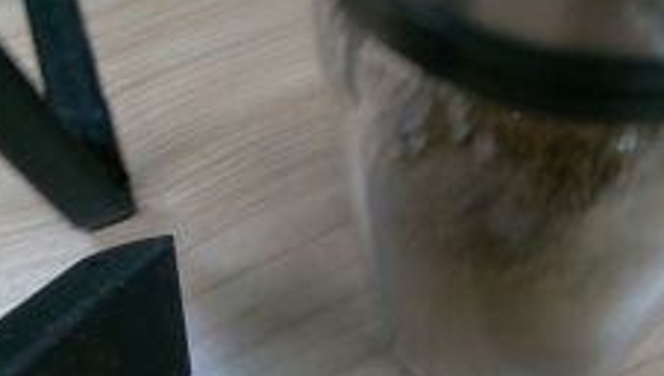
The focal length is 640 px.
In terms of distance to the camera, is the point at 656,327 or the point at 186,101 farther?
the point at 186,101

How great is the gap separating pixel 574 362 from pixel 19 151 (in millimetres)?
112

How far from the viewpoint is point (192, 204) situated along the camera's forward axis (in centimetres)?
15.4

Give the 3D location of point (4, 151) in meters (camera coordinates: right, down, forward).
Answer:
(-0.056, -0.006, 0.119)

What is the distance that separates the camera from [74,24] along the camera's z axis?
0.181 meters

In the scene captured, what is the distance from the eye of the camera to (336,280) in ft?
0.463

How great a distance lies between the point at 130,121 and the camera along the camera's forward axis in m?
0.168

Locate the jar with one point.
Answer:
(559, 165)

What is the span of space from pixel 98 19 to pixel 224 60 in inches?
1.51

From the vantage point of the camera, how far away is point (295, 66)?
0.567 ft

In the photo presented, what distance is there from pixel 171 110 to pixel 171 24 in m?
0.029

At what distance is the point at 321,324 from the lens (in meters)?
0.136

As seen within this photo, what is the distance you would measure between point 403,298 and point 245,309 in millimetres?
34

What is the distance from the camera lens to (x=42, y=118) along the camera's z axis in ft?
0.382

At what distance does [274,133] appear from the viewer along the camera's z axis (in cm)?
16.3

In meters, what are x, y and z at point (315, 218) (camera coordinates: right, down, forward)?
(-0.003, 0.007, 0.150)
